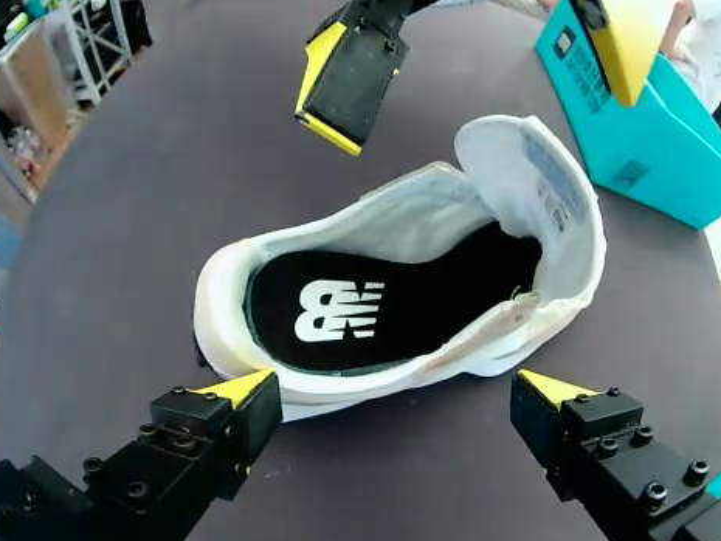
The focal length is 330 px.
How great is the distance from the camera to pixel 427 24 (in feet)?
1.369

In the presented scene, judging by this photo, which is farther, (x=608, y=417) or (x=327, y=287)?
(x=327, y=287)

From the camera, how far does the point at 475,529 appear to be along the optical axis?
0.548 ft

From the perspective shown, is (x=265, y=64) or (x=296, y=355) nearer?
(x=296, y=355)

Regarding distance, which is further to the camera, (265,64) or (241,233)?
(265,64)

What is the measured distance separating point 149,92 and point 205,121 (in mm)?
125

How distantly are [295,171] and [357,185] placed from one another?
0.179 ft

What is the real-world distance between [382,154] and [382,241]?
0.148 metres

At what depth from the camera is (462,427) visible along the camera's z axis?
0.650ft

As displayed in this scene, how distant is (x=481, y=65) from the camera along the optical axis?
37.9 cm

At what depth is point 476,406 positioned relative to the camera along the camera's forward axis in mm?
205

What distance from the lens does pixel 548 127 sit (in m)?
0.340

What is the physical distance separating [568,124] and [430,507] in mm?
471

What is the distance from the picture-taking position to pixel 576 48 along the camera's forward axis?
1.052 feet

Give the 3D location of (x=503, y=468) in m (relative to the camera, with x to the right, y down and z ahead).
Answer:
(0.097, 0.145, 0.187)

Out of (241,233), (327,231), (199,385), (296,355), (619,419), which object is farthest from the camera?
(241,233)

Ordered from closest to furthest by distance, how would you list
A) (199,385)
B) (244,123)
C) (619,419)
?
(619,419), (199,385), (244,123)

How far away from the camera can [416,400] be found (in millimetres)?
204

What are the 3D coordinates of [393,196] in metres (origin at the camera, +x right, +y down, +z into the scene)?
(0.015, -0.035, 0.151)

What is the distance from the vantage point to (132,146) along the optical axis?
0.859 feet

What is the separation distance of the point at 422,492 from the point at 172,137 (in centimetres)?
37.1

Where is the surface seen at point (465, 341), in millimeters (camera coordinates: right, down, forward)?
(41, 29, 122)

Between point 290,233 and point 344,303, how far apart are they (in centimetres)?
4.2
